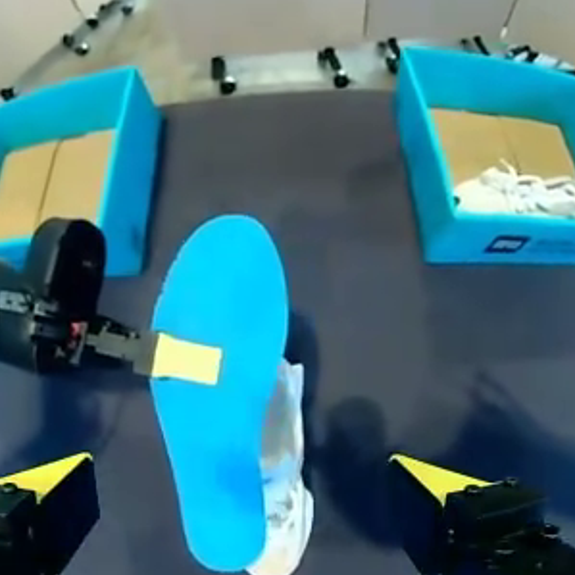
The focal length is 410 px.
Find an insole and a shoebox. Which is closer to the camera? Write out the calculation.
Insole: pixel (225, 289), depth ≈ 26.3 cm
Shoebox: pixel (439, 81), depth ≈ 51.7 cm
Depths: 26.3 < 51.7
Closer to the camera: insole
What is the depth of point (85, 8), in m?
1.81
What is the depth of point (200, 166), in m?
0.62
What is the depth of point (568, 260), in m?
0.47
